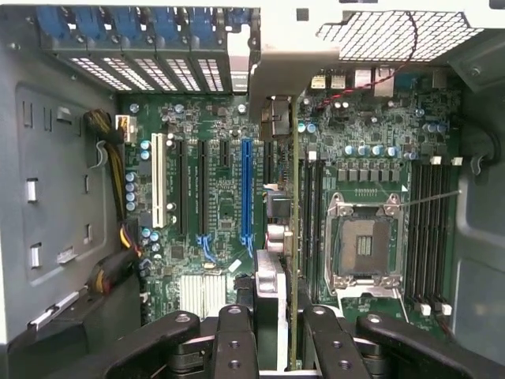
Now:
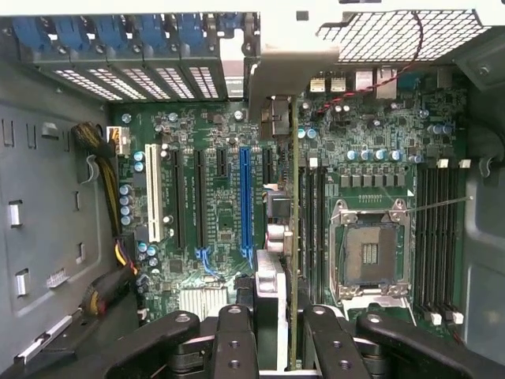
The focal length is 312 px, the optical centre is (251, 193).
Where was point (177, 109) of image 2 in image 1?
[184, 101]
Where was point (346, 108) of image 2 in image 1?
[345, 105]
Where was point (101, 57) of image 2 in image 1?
[116, 46]
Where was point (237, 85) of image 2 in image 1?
[241, 80]
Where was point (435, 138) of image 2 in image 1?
[430, 136]
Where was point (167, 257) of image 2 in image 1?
[169, 243]
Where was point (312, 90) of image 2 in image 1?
[313, 86]
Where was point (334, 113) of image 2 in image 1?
[334, 109]
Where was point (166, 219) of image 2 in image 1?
[170, 206]
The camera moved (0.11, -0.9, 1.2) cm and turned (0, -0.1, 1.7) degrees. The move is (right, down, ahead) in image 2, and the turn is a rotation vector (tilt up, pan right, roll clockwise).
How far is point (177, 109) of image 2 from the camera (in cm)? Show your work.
Same point in image 1: (184, 101)
Lens distortion: small
Corrected for the turn = (184, 101) rotated by (0, 0.1, -1.7) degrees = (182, 103)
Shift in y = 103 - 109 = -6 px, too small to triangulate
Depth by eye ≈ 28.0 cm
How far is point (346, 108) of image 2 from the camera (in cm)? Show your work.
Same point in image 1: (345, 105)
Lens distortion: small
Corrected for the turn = (345, 105) rotated by (0, 0.1, -1.7) degrees = (343, 102)
Shift in y = 102 - 108 = -6 px, too small to triangulate
Depth by eye ≈ 27.1 cm
